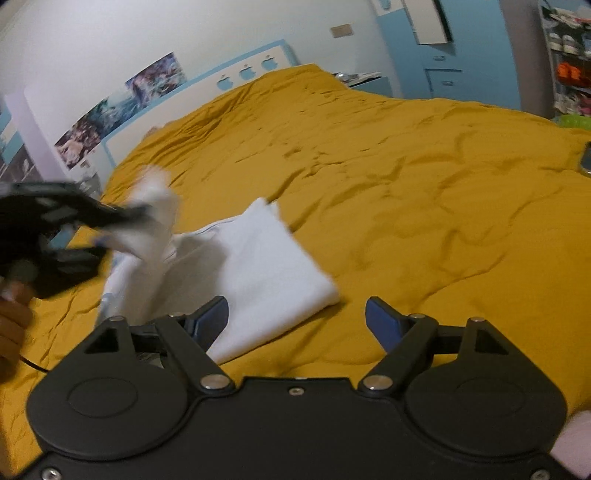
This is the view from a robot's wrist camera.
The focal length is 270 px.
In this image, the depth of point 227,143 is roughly 110.9 centimetres.
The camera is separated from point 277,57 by 164.7 centimetres.
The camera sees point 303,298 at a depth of 20.2 centimetres.
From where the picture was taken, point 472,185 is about 24.1 centimetres away.
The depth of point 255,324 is 20.6 centimetres.
